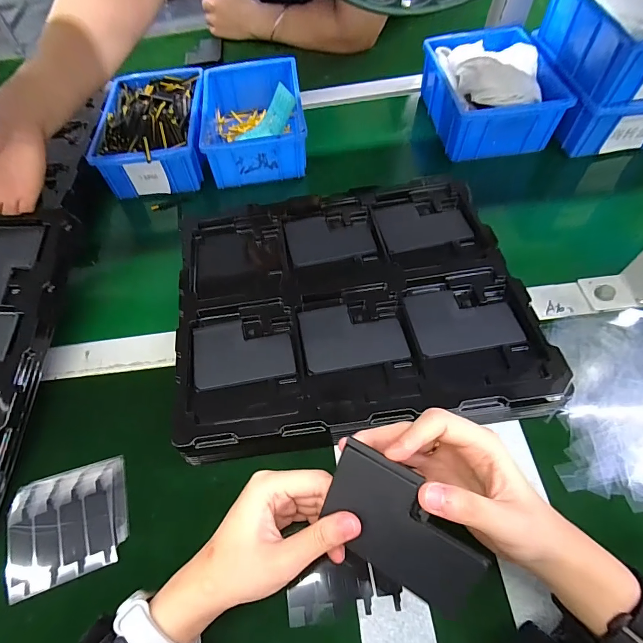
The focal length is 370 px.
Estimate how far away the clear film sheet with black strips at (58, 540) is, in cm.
31.1
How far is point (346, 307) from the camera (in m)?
0.347
